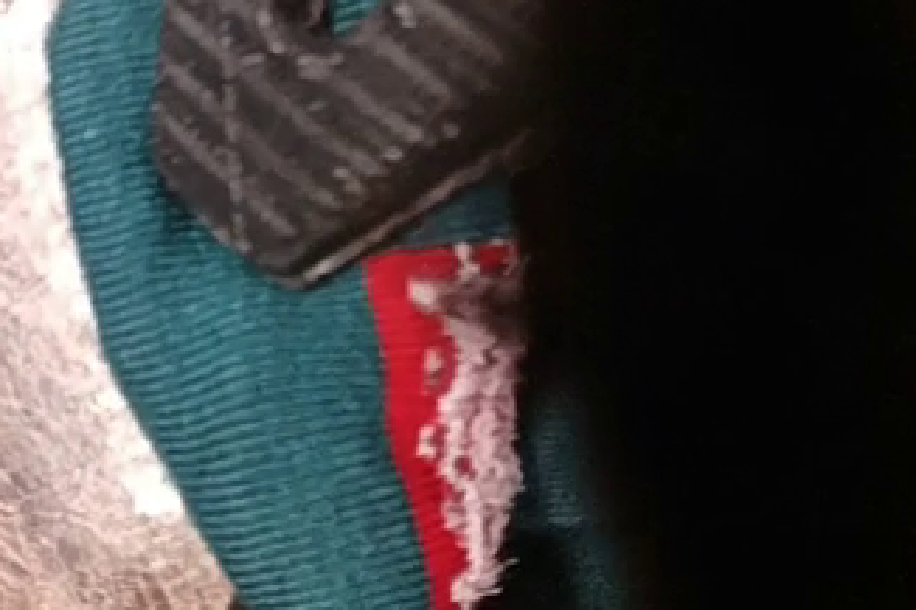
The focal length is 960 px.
Prompt: whats the distance to the teal sock located at (226, 364) from the gripper fingers
Response: The Euclidean distance from the gripper fingertips to the teal sock located at (226, 364) is 2.9 cm.

